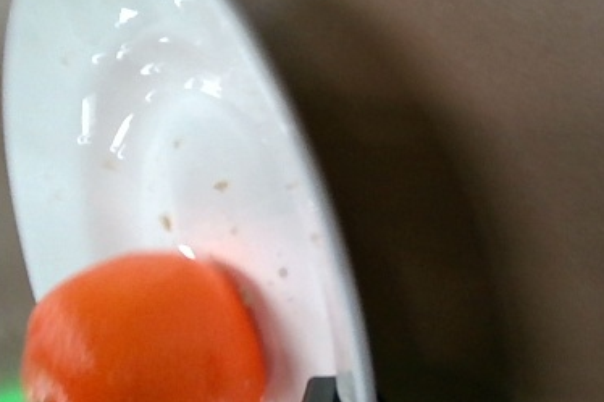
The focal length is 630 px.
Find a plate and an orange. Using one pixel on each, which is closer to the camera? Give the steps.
Plate: pixel (152, 131), depth ≈ 22.6 cm
Orange: pixel (141, 364), depth ≈ 17.6 cm
Compare the depths: 17.6 < 22.6
Answer: orange
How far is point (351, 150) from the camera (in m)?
0.170
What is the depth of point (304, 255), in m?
0.178
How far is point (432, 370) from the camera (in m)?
0.159
